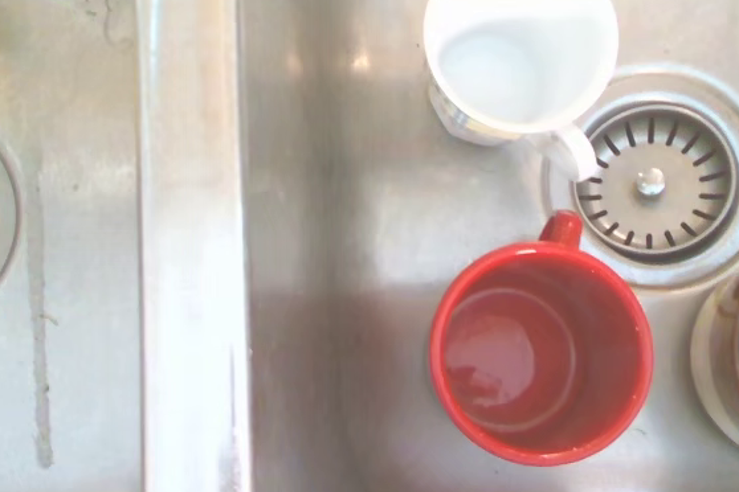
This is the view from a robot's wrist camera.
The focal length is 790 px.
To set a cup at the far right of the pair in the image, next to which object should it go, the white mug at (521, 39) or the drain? The drain.
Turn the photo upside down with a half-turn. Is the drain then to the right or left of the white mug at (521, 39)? Left.
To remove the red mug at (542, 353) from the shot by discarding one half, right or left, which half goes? Right.
